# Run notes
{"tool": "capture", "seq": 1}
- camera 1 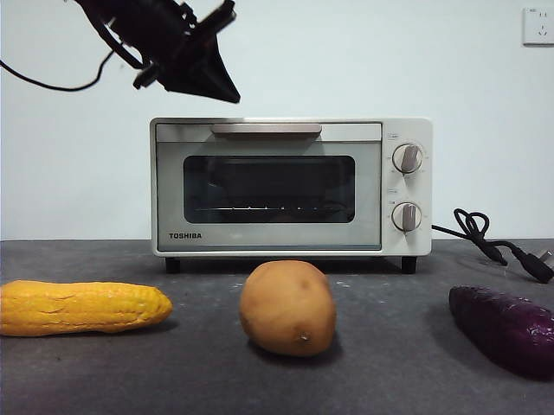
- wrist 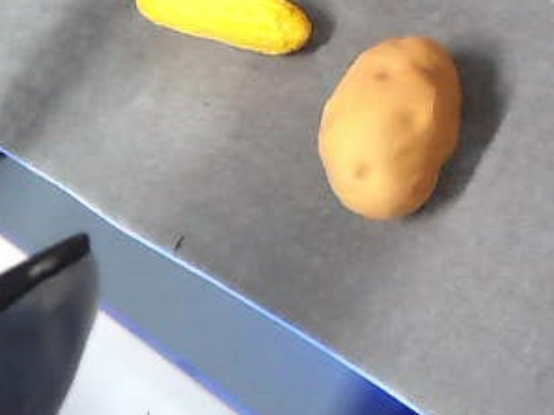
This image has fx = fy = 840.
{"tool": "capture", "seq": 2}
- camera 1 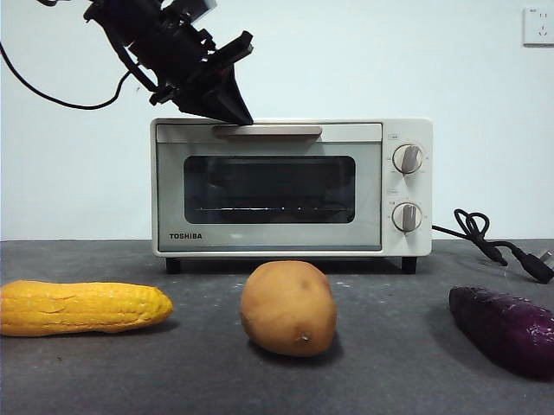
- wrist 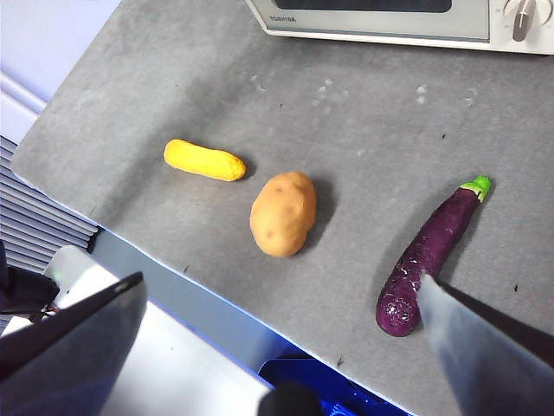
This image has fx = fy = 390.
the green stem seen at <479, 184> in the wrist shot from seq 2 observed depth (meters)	0.35
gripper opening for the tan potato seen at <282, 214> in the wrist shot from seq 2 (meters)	0.06
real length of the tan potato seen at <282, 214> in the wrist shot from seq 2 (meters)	0.09
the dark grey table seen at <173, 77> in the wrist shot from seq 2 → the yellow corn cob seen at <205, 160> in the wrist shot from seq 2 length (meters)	0.24
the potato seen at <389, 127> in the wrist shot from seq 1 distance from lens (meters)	0.39
